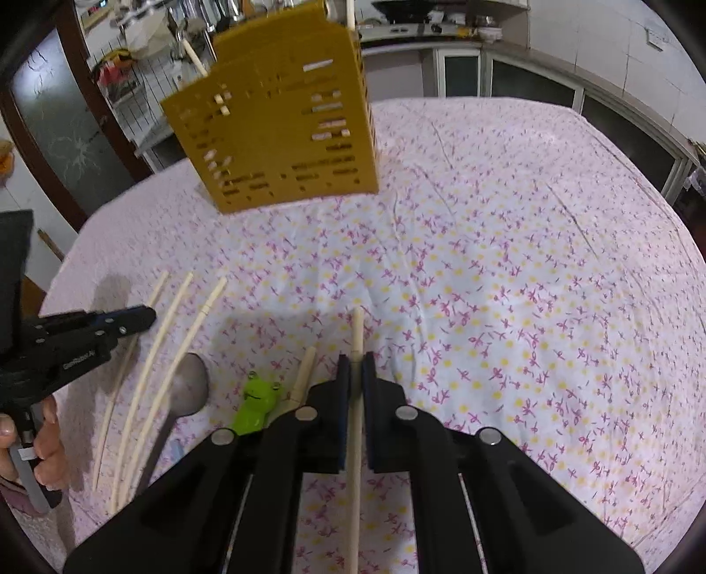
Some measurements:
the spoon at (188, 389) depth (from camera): 14 cm
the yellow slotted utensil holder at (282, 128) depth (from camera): 16 cm
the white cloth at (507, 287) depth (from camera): 14 cm
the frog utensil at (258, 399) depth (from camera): 12 cm
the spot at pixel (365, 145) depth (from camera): 17 cm
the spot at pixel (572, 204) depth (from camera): 16 cm
